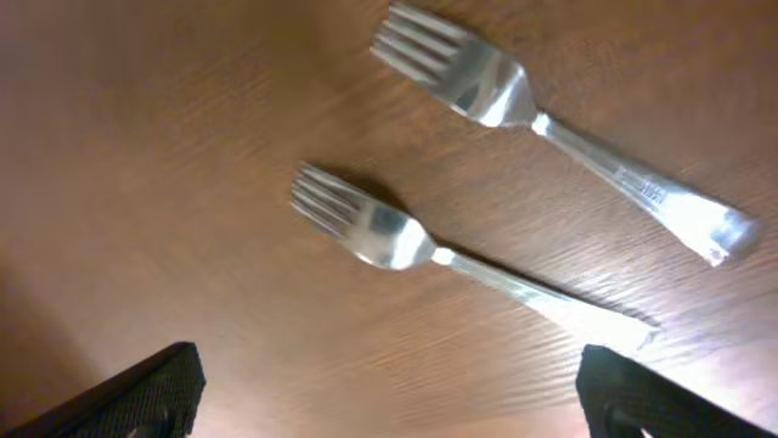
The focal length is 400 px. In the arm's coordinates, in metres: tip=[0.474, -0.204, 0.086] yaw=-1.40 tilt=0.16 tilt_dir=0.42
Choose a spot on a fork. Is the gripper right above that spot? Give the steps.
Fork: pixel (466, 72)
Where the gripper would land: (394, 244)
Error right in the image ≈ 0.028 m
Error up in the image ≈ 0.071 m
Image right, in the arm's axes = (cos(yaw), sin(yaw)) = (cos(-1.40), sin(-1.40)) = (0.170, -0.985)
Image up, in the arm's axes = (-sin(yaw), cos(yaw)) = (0.985, 0.170)
Move = error right · image right + error up · image up = 0.028 · (0.170, -0.985) + 0.071 · (0.985, 0.170) = (0.075, -0.016) m
Target = tip + move = (0.474, -0.204) + (0.075, -0.016) = (0.549, -0.220) m
Length of the move = √(0.075² + (-0.016)²) = 0.077 m
Lined up (within 0.02 m)? 0.077 ≥ 0.02, so no
